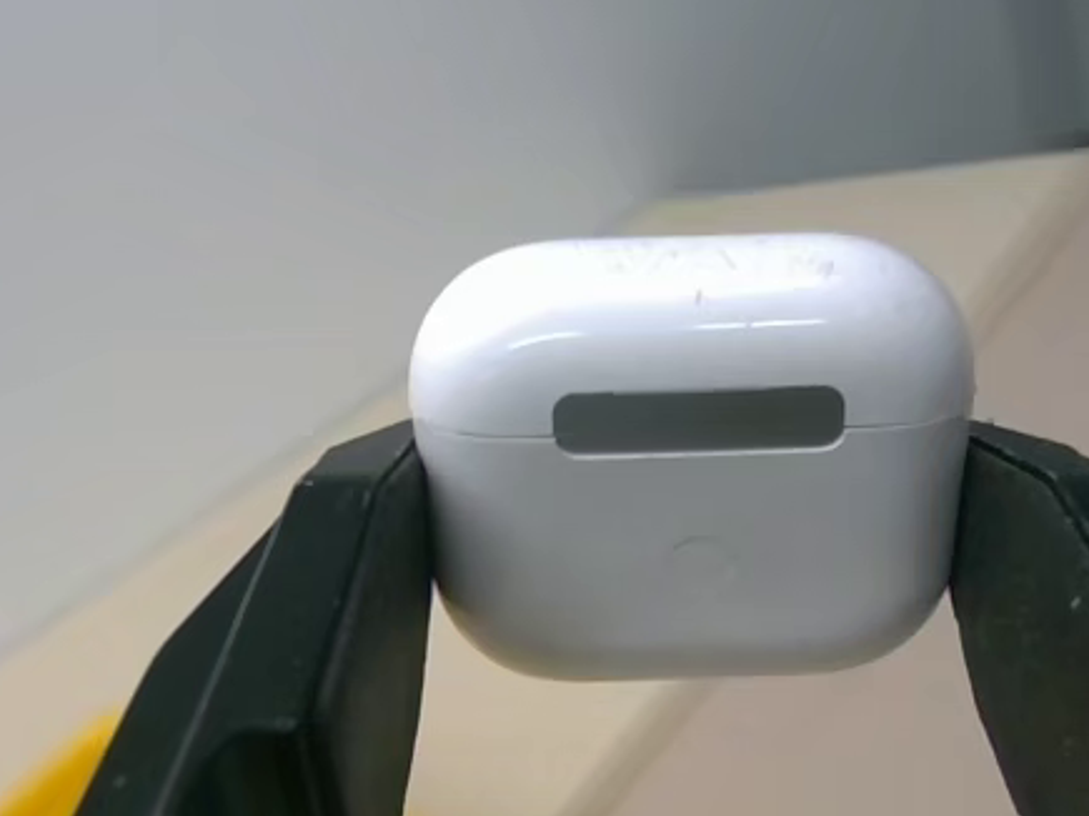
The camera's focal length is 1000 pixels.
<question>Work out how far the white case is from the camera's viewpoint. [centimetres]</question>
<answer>8.5 centimeters</answer>
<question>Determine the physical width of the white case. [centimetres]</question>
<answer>4.7 centimeters</answer>
